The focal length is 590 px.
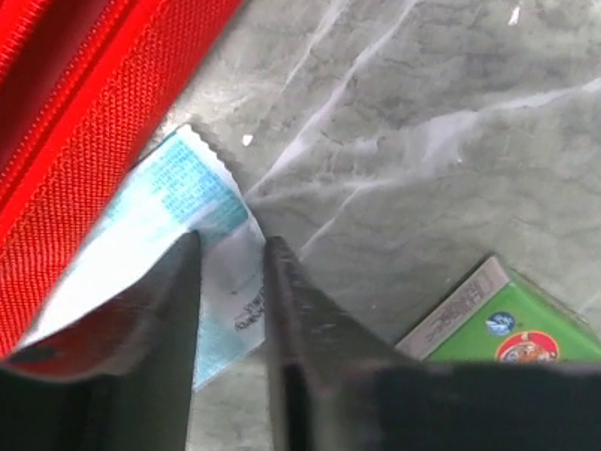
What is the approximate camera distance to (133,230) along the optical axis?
0.493 feet

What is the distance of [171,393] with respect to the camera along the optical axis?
0.106 meters

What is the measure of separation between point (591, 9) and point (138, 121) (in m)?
0.104

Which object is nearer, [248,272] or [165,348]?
[165,348]

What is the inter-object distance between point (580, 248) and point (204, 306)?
10.0 centimetres

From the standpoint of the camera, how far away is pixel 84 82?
109mm

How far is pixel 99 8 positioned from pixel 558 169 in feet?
0.370

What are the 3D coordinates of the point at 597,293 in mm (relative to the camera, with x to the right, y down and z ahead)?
(78, 18, 162)

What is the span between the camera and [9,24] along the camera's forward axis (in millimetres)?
99

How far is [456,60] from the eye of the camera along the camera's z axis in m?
0.135

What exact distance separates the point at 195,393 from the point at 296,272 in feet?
0.249

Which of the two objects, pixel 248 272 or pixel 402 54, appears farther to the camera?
pixel 248 272

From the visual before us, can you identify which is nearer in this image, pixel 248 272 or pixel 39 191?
pixel 39 191

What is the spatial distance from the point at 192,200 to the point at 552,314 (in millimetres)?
91

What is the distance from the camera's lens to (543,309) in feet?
0.474

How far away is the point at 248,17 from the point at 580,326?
0.380ft

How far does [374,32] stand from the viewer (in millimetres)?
132

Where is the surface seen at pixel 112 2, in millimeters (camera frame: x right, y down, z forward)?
(-34, -41, 101)

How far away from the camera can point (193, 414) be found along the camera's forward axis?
0.576 feet

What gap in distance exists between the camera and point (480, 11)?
0.131 metres

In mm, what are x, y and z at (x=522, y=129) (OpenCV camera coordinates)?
(53, -23, 143)

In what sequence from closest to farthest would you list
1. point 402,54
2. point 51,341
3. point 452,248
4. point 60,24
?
point 51,341, point 60,24, point 402,54, point 452,248

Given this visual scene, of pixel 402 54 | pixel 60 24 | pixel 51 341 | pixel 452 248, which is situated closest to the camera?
pixel 51 341
